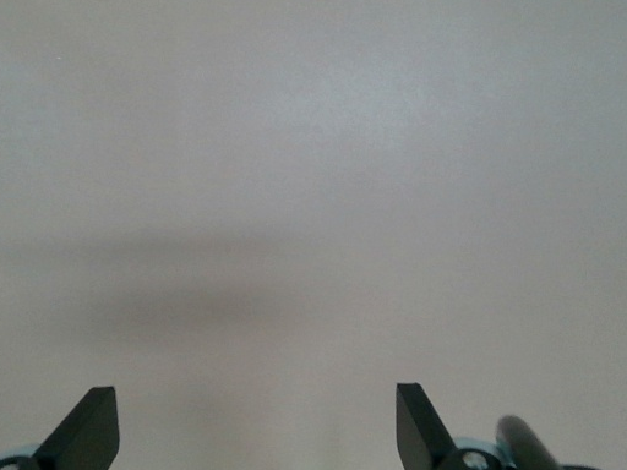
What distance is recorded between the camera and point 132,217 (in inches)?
25.29

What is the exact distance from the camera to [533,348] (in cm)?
69.8

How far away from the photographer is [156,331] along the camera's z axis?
0.670 metres

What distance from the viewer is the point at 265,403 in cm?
69.4

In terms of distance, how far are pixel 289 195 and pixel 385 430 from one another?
0.373m

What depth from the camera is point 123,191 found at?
63.6cm

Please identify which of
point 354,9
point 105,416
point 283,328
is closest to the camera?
point 105,416

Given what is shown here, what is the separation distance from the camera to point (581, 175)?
0.661 meters

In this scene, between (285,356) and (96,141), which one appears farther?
(285,356)

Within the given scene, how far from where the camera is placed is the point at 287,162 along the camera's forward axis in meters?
0.640

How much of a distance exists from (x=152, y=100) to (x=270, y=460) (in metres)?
0.545

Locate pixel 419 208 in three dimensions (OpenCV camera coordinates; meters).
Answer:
(0.144, -0.037, 0.658)

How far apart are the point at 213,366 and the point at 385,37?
0.513 meters

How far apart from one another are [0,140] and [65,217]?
0.135 metres

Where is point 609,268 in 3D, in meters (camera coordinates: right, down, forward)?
(0.414, 0.047, 0.684)

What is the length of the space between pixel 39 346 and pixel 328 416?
1.416ft

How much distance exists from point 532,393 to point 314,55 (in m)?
0.572

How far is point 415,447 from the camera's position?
13.0cm

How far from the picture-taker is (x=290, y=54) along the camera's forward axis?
617 millimetres

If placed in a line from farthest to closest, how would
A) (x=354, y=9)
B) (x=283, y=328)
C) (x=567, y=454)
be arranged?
(x=567, y=454) > (x=283, y=328) > (x=354, y=9)

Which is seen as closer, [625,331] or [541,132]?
[541,132]

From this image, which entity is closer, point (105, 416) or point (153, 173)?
point (105, 416)

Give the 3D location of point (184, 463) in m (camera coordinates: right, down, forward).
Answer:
(-0.193, 0.340, 0.704)
